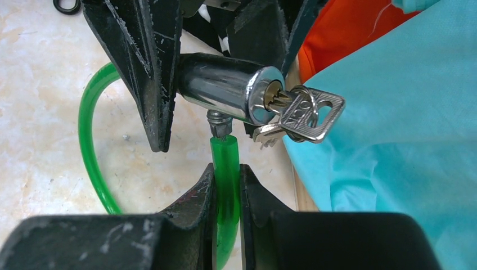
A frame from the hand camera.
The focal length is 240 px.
[INFO] the cylinder span across (cm): 2
[INFO] measured depth of the cylinder (cm): 8
